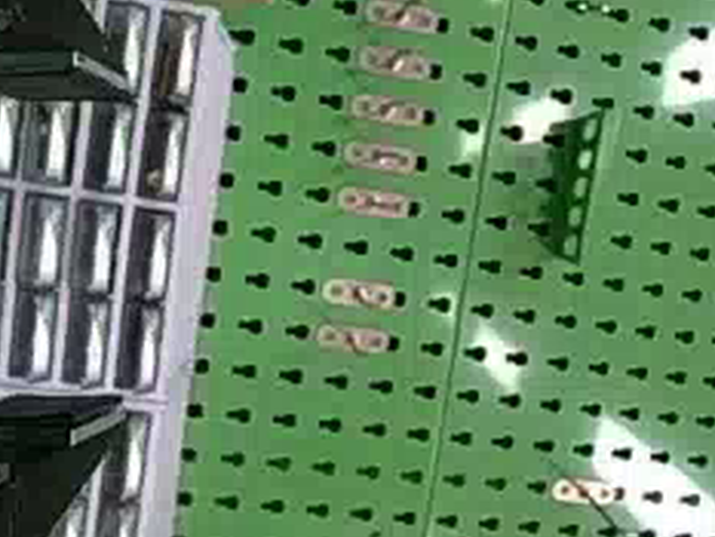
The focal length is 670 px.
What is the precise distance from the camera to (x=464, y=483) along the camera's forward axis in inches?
31.21

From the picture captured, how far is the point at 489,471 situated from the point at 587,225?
31.9cm

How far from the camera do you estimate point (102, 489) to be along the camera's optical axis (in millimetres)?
606

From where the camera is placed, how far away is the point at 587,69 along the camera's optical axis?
0.743 meters

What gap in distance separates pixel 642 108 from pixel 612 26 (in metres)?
0.104

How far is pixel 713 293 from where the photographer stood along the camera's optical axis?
2.556 ft

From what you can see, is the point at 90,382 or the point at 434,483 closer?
the point at 90,382

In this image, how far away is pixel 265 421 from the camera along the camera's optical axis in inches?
30.33

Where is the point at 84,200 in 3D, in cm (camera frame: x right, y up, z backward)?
(-22.9, 5.8, -57.8)

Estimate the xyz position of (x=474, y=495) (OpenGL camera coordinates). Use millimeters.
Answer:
(142, -273, -795)

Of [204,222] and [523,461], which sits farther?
[523,461]

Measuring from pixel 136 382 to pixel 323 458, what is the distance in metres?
0.267

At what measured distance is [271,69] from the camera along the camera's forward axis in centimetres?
72.5

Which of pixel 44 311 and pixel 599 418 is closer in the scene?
pixel 44 311

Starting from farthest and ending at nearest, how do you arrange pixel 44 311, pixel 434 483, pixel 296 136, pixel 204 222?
pixel 434 483, pixel 296 136, pixel 204 222, pixel 44 311

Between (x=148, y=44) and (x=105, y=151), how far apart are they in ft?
0.320

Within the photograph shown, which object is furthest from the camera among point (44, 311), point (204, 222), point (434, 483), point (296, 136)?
point (434, 483)

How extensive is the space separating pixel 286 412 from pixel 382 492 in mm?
149

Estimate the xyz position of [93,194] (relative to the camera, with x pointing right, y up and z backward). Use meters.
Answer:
(-0.219, 0.062, -0.571)

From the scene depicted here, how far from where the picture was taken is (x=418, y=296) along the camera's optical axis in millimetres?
762

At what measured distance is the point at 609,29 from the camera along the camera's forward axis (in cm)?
73.9

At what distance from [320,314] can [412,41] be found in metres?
0.324

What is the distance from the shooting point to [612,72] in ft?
2.444
